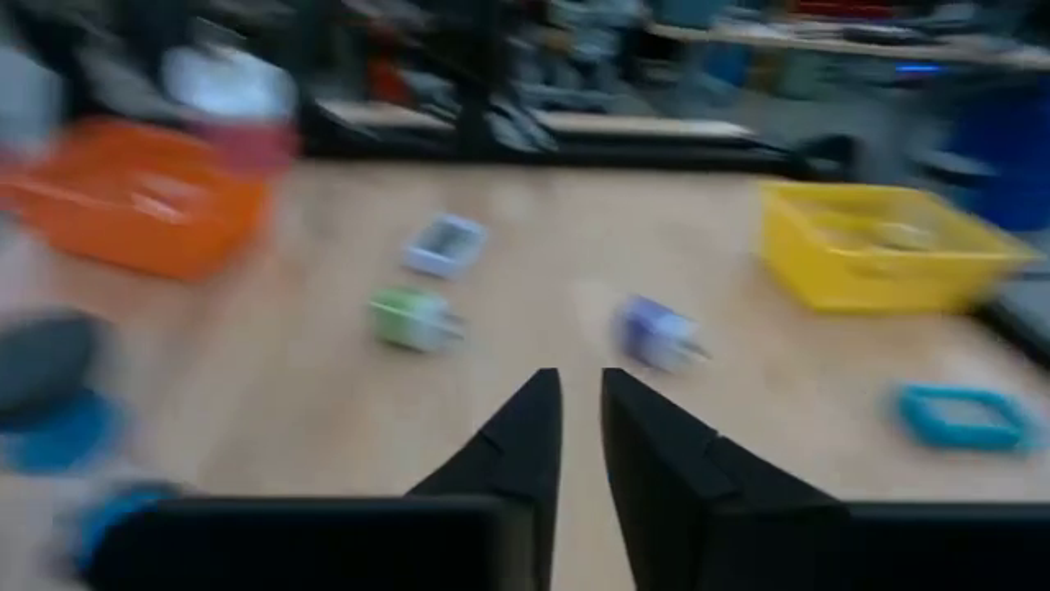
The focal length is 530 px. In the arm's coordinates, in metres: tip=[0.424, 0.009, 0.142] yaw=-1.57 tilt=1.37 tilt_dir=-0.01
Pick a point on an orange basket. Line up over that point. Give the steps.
Orange basket: pixel (125, 222)
Where the gripper would land: below the image
Error right in the image ~ -0.264 m
Error up in the image ~ 0.223 m
Image right, in the arm's axes = (cos(yaw), sin(yaw)) = (cos(-1.57), sin(-1.57)) = (0.001, -1.000)
Image up, in the arm's axes = (-sin(yaw), cos(yaw)) = (1.000, 0.001)
Move = error right * image right + error up * image up = -0.264 * (0.001, -1.000) + 0.223 * (1.000, 0.001) = (0.223, 0.264) m
Goal = tip + move = (0.424, 0.009) + (0.223, 0.264) = (0.647, 0.273) m
Length of the move = sqrt(0.223**2 + 0.264**2) = 0.346 m
Already lined up (within 0.02 m)? 0.346 >= 0.02, so no
